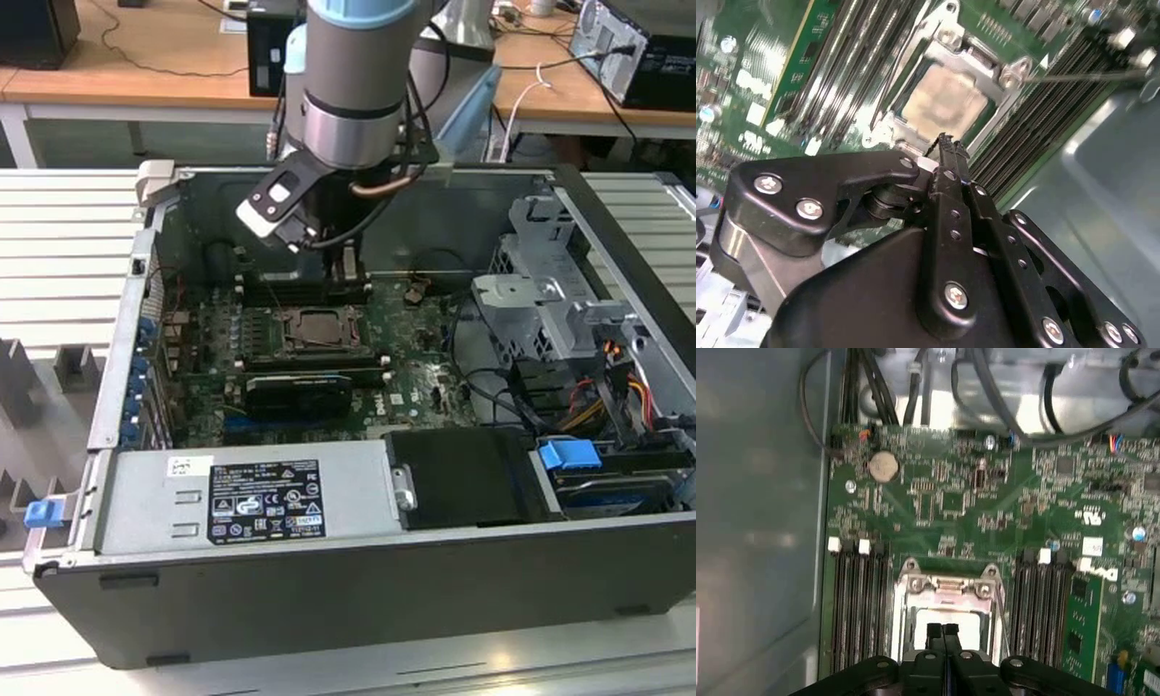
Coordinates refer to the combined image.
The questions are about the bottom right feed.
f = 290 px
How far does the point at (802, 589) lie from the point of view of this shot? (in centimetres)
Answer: 18.3
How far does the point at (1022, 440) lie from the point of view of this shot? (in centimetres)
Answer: 17.4
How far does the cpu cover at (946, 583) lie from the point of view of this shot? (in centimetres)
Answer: 19.4
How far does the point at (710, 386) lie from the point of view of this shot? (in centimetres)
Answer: 10.0
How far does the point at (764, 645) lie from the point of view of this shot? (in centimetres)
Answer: 14.5
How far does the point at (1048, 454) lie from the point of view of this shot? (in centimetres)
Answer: 19.4
